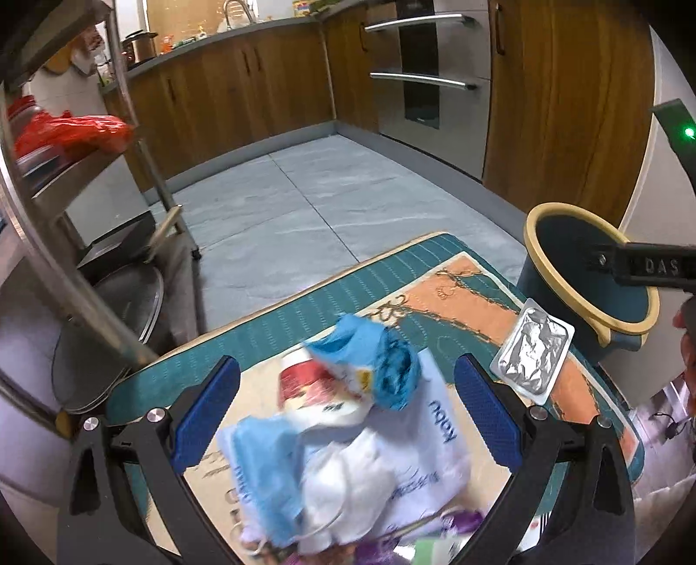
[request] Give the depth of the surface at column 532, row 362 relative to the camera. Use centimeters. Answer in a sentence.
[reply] From where the picture was taken, the surface at column 532, row 362 is about 19.5 cm away.
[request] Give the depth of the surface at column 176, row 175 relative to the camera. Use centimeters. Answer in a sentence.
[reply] From where the picture was taken, the surface at column 176, row 175 is about 117.3 cm away.
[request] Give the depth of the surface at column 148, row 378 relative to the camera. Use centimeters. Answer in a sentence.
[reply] From where the picture was taken, the surface at column 148, row 378 is about 22.5 cm away.
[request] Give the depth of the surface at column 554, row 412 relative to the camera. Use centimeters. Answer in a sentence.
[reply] From where the picture was taken, the surface at column 554, row 412 is about 16.5 cm away.
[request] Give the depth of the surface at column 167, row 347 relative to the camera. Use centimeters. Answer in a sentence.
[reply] From where the picture was taken, the surface at column 167, row 347 is about 36.8 cm away.
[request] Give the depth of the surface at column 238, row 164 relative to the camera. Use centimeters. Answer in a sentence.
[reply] From where the picture was taken, the surface at column 238, row 164 is about 131.7 cm away.
